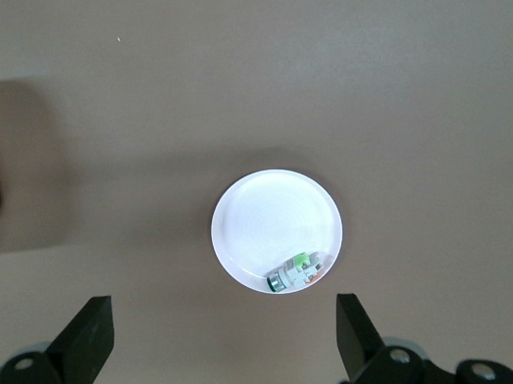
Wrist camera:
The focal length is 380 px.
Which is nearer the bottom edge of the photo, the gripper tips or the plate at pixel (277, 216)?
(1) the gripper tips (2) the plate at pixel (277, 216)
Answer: (1) the gripper tips
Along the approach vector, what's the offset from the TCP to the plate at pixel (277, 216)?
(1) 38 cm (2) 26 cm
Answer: (1) 38 cm
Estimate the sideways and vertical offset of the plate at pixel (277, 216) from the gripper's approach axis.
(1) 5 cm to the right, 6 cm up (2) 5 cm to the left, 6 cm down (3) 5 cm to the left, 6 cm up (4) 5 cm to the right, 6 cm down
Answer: (4) 5 cm to the right, 6 cm down
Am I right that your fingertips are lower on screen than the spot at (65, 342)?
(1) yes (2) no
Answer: (2) no
